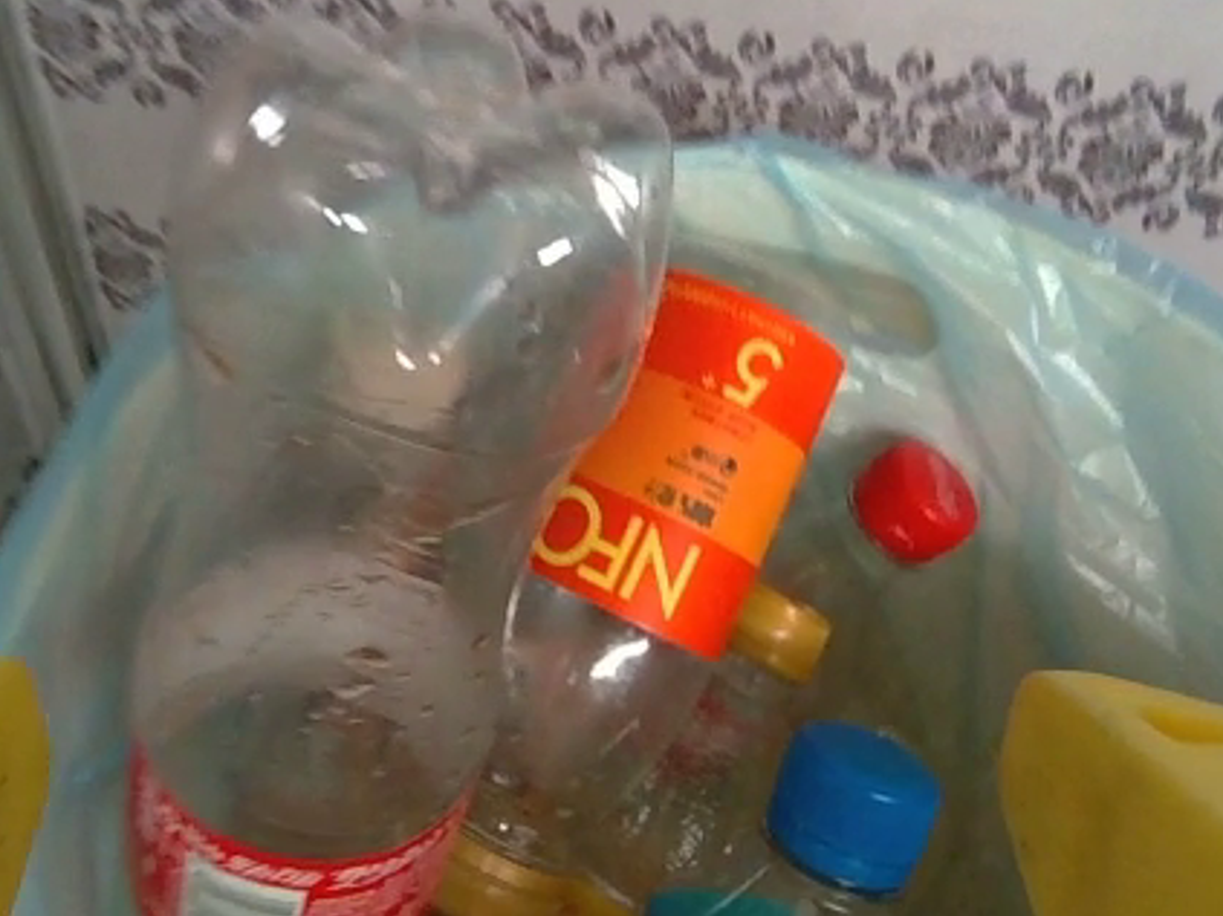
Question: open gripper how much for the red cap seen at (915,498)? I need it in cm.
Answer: 3.1 centimeters or so.

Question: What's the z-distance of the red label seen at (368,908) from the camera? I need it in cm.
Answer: Roughly 18.1 centimeters.

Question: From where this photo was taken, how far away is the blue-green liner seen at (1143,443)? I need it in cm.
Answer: 26.1 centimeters.

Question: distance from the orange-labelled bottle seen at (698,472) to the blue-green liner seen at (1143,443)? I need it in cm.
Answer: About 10.7 centimeters apart.

